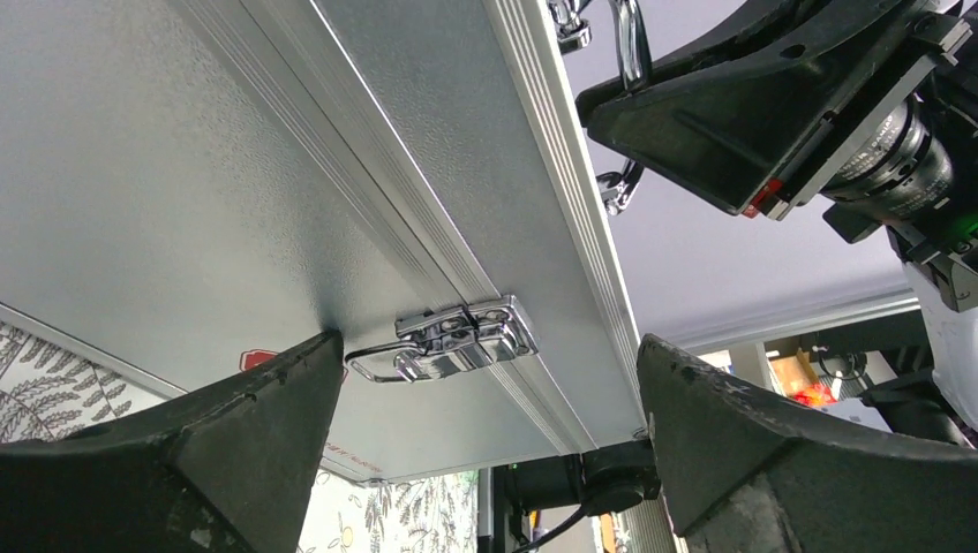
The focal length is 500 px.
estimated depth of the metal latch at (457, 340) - 5 in
